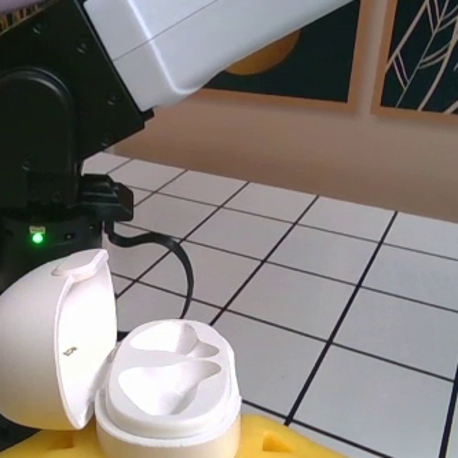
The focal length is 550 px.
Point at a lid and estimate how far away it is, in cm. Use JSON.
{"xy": [47, 344], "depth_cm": 7.1}
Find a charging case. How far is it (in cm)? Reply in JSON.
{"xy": [165, 385], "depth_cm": 8.1}
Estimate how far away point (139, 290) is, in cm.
54.7
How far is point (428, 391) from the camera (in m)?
0.415
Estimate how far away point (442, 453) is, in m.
0.365
